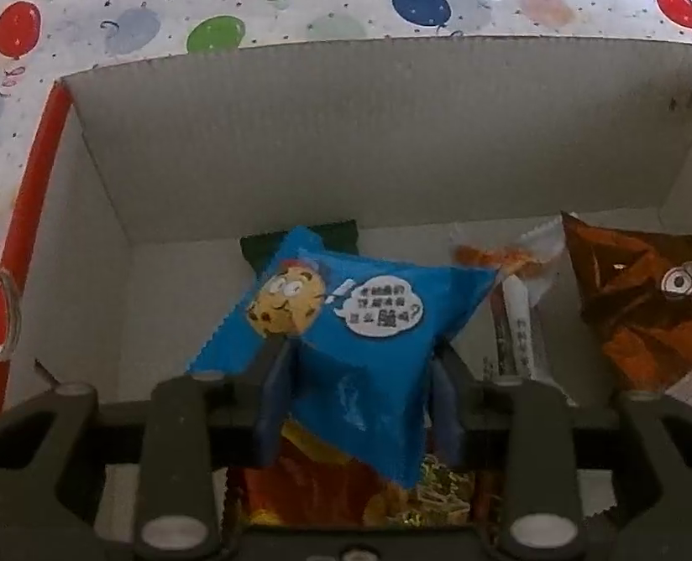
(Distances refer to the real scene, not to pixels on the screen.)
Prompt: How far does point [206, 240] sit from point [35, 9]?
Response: 248 mm

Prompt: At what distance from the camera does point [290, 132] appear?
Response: 242 mm

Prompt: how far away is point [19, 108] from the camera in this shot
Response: 348 mm

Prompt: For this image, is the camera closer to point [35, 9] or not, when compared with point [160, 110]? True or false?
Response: False

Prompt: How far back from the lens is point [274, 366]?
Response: 124 mm

